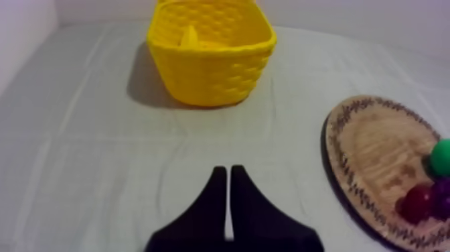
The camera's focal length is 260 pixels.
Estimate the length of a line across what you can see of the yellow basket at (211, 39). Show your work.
Real span ≈ 17.5 cm
Edge pixels: (151, 53), (271, 53)
Span in pixels = 271 − 151 = 120 px
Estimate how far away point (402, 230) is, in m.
0.27
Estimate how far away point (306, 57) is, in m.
0.59
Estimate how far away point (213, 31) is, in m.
0.52
